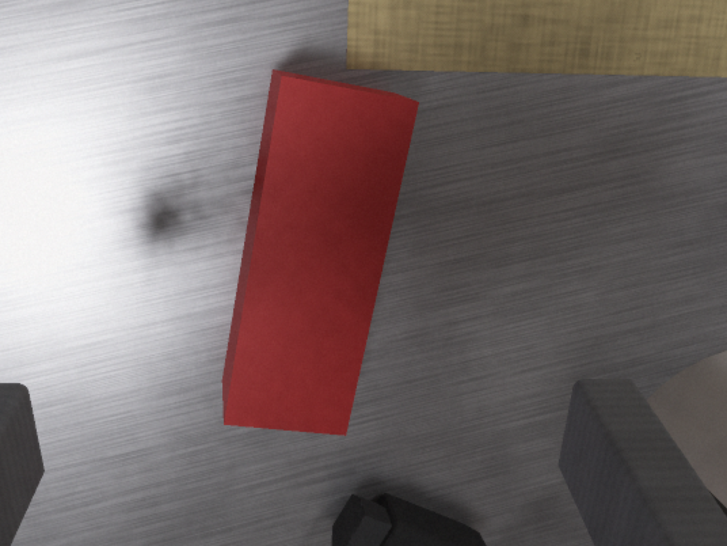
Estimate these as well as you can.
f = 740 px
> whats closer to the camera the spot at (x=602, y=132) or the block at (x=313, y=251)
the block at (x=313, y=251)
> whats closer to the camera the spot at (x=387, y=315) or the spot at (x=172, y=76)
the spot at (x=172, y=76)
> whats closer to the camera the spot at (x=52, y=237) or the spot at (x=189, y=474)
the spot at (x=52, y=237)
